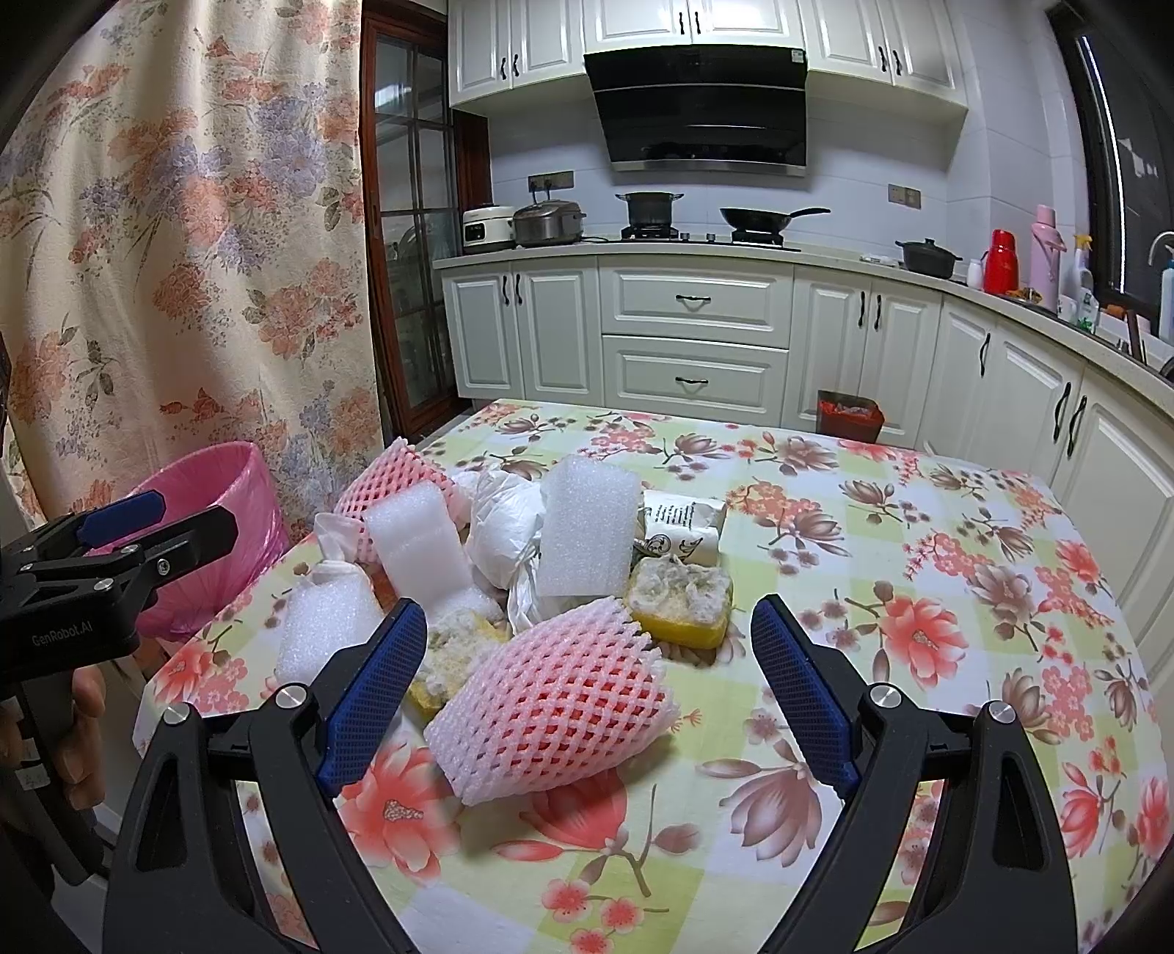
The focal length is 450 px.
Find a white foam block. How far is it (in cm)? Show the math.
Location: (593, 501)
Endpoints: (543, 524), (635, 530)
Apparent size = sqrt((635 - 543)^2 + (530 - 524)^2) = 92 px
Real size: about 5.8 cm
Distance = focal length * real size / apparent size = 450 * 5.8 / 92 = 28.4 cm
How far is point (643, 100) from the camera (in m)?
1.41
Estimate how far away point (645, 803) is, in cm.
17.9
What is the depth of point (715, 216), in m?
1.80
